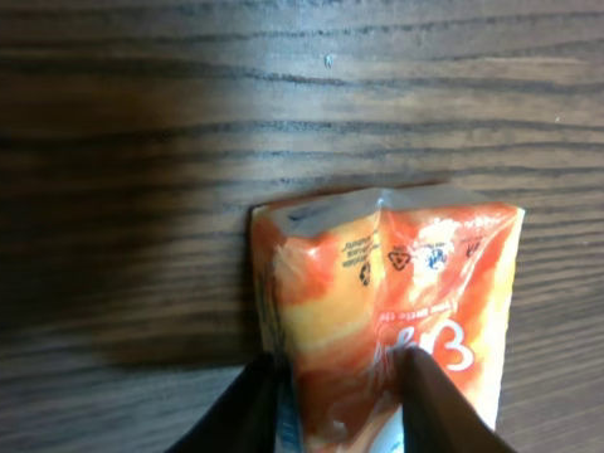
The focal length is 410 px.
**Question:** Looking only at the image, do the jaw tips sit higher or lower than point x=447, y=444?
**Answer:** Higher

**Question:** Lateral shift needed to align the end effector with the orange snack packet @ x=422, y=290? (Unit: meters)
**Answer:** Right by 0.018 m

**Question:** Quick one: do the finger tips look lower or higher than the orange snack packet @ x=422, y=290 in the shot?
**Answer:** Lower

